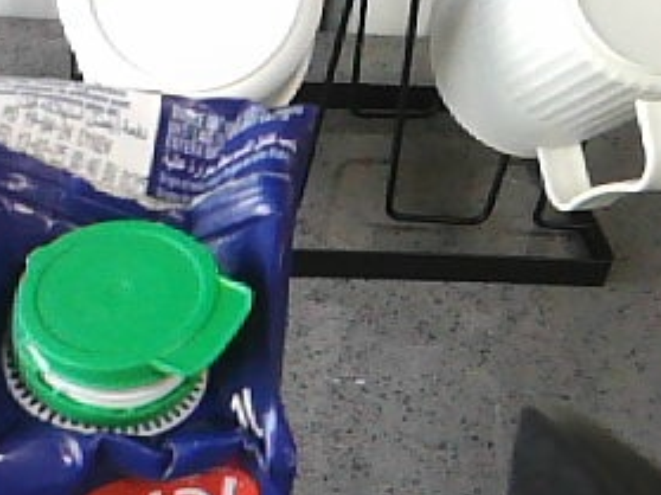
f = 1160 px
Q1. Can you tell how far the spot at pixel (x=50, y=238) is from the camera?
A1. 18.0 centimeters

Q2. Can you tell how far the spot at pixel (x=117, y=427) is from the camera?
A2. 16.8 centimeters

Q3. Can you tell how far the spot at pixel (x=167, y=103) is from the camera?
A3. 20.0 centimeters

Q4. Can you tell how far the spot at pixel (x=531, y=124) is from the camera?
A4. 42.6 centimeters

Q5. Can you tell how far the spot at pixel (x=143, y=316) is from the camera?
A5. 16.5 centimeters

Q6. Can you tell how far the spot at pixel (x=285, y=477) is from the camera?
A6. 17.0 centimeters

